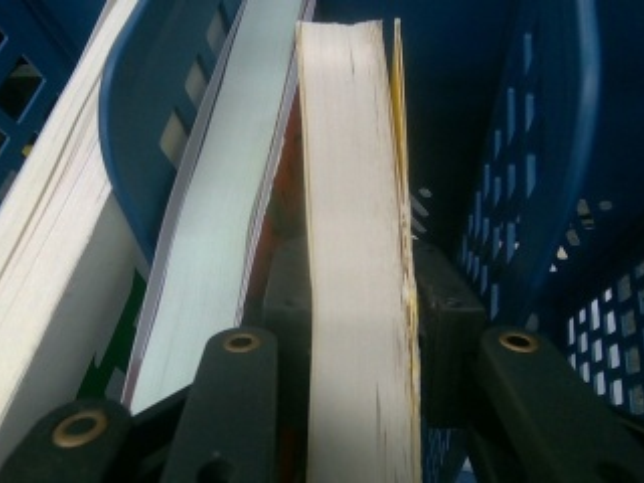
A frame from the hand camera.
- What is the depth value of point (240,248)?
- 9.3 centimeters or so.
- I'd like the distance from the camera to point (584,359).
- Somewhere near 25.7 centimeters.
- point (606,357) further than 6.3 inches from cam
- Yes.
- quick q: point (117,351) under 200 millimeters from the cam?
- Yes.
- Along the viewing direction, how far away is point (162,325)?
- Depth: 8.7 centimeters.
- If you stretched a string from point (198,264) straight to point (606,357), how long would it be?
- That's roughly 22.9 centimeters.
